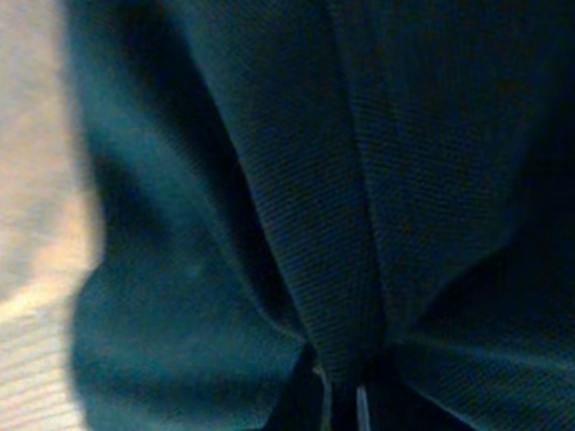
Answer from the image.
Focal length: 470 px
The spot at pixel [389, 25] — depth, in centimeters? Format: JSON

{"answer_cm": 9.7}

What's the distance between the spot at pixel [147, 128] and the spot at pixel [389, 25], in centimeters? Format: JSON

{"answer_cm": 6.3}

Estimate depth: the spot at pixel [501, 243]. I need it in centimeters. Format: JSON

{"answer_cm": 10.6}

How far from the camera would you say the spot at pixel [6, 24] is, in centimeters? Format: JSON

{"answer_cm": 12.5}

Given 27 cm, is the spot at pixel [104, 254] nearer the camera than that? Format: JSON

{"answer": true}

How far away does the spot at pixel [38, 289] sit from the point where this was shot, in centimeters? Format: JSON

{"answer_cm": 16.0}

